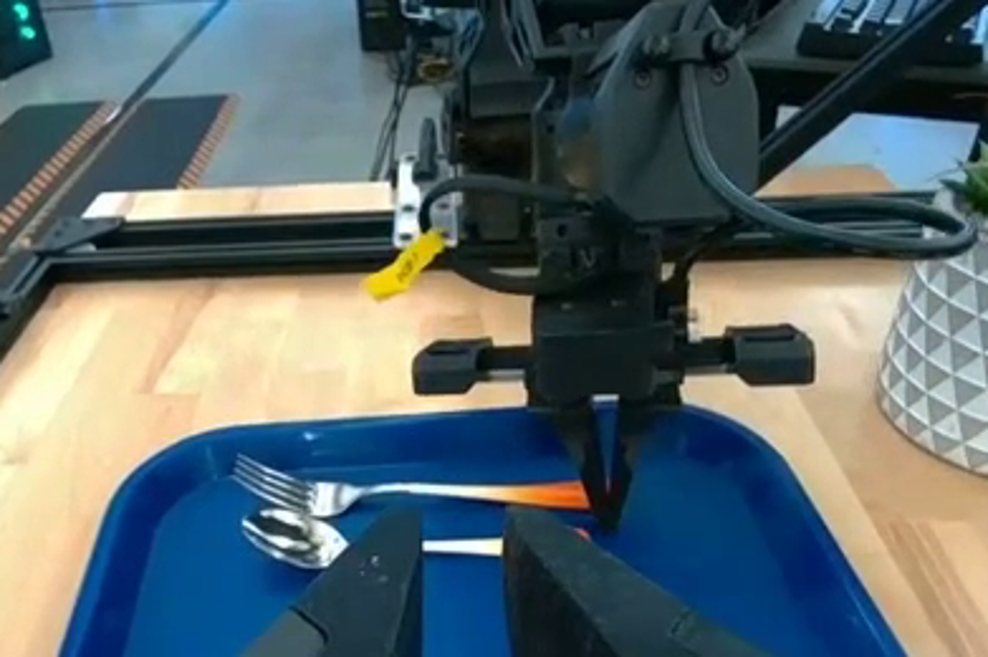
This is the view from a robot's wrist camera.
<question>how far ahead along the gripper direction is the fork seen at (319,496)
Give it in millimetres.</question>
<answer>The fork seen at (319,496): 303 millimetres.</answer>
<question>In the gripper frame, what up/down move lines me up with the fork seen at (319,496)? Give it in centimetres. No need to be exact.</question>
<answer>The gripper should go 14 centimetres down.</answer>
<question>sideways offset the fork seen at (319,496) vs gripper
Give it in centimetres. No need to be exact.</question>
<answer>Close to 5 centimetres left.</answer>
